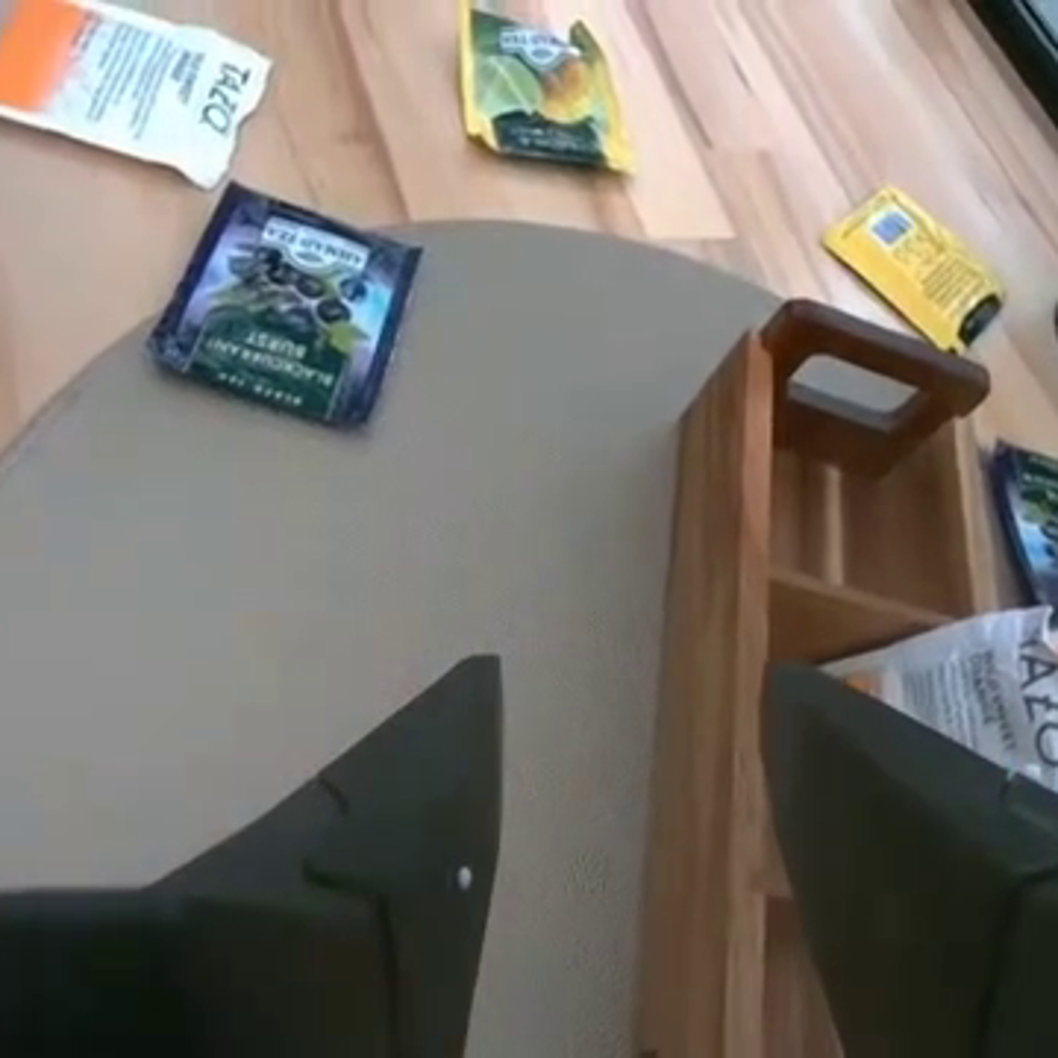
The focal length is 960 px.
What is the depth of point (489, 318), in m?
0.32
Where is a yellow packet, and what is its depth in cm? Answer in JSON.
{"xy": [886, 239], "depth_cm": 40.5}
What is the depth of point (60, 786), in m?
0.21
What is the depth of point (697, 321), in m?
0.35
